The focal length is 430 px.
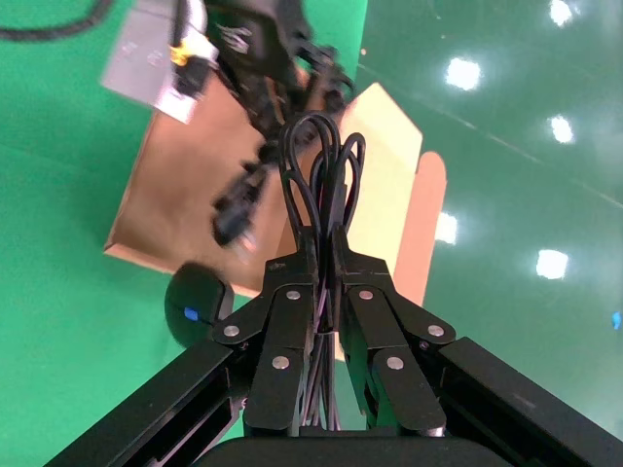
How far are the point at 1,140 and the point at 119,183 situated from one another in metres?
0.095

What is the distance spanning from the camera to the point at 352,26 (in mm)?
546

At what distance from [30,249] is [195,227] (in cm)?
14.0

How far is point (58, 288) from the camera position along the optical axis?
1.151 feet

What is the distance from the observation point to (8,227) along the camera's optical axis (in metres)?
0.335

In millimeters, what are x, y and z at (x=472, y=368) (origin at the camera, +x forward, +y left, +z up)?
(92, -35, -29)

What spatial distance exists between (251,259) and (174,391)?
360mm

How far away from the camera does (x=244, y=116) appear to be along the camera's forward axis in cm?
45.3

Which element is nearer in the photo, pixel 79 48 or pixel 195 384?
pixel 195 384

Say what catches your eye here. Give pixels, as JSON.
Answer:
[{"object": "wire", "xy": [326, 174]}]

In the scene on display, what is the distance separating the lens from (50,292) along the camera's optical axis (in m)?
0.347

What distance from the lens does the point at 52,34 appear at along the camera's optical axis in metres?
0.365

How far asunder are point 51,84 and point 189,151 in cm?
12.9

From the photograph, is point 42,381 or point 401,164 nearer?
point 42,381

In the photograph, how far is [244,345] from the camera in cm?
10.1

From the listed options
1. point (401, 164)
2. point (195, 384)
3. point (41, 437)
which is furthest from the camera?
point (401, 164)

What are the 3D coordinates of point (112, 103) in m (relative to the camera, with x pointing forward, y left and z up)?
(0.386, 0.184, 0.120)

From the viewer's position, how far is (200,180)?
16.57 inches
